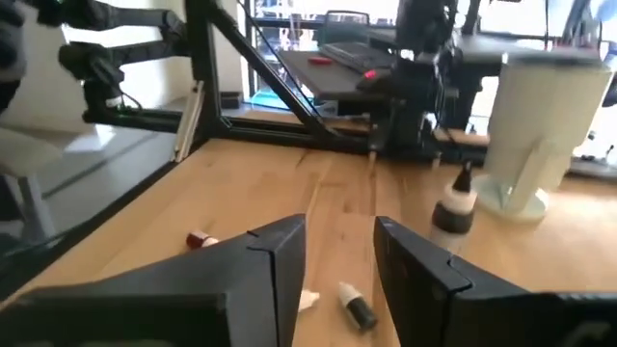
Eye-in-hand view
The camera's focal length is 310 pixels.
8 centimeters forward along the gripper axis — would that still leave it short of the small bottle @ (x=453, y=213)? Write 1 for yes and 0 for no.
1

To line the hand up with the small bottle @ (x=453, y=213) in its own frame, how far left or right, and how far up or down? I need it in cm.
Right by 11.3 centimeters, down by 7.4 centimeters.

